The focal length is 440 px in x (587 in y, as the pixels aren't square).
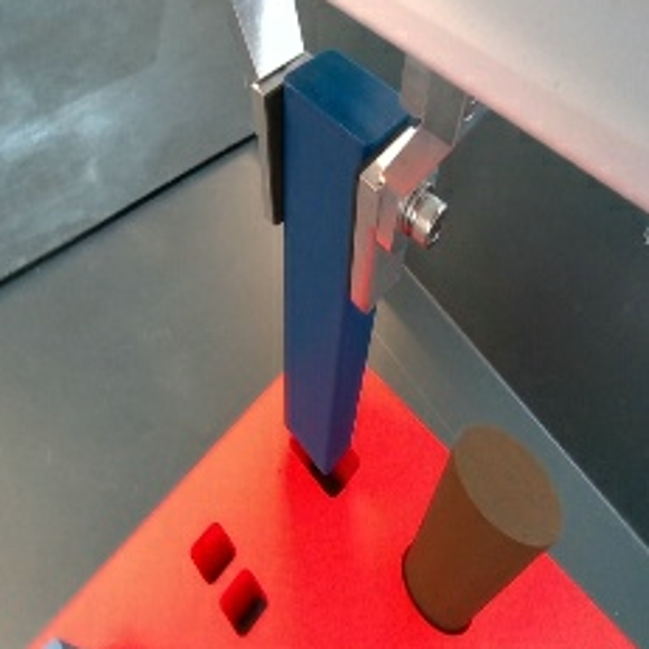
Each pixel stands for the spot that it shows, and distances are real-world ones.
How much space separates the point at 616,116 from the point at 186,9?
0.444 meters

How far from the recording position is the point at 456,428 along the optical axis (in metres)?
0.306

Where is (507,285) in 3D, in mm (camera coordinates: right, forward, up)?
(125, 305, 20)

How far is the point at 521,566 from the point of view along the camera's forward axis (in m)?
0.138

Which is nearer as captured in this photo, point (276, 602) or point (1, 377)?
point (276, 602)

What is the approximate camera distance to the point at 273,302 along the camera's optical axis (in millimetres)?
355

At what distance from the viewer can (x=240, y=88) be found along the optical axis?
43.8 cm

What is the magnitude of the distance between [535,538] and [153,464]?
0.798 ft

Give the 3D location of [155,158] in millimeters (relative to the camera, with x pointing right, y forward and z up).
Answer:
(-158, 405, 117)

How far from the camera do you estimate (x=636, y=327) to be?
0.251 meters

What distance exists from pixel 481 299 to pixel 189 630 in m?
0.247

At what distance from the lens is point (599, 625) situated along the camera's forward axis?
0.208 metres

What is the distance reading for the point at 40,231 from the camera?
0.366 metres

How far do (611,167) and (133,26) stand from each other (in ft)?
1.438

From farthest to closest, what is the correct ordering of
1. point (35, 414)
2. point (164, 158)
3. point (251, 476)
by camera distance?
point (164, 158)
point (35, 414)
point (251, 476)

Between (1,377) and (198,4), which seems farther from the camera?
(198,4)

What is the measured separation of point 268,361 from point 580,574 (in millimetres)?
225

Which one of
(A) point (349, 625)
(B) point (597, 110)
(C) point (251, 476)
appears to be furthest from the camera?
(C) point (251, 476)

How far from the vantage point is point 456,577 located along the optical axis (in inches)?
6.40

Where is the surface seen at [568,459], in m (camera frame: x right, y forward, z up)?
(0.163, 0.296, -0.068)

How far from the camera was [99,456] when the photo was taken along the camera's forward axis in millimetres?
294

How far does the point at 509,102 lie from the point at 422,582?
16.4cm

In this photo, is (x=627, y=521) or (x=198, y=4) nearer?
(x=627, y=521)
